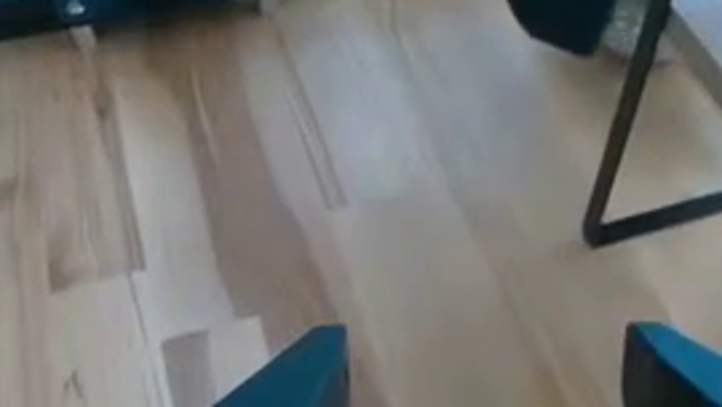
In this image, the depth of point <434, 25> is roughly 51 centimeters.
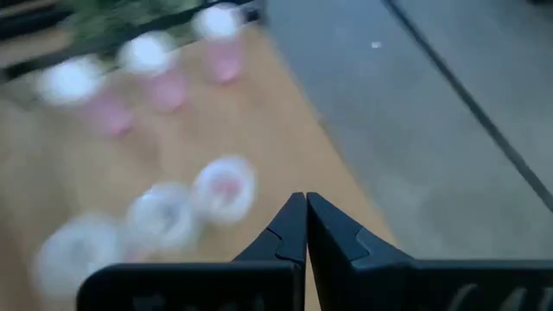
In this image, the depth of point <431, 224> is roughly 120 centimeters.
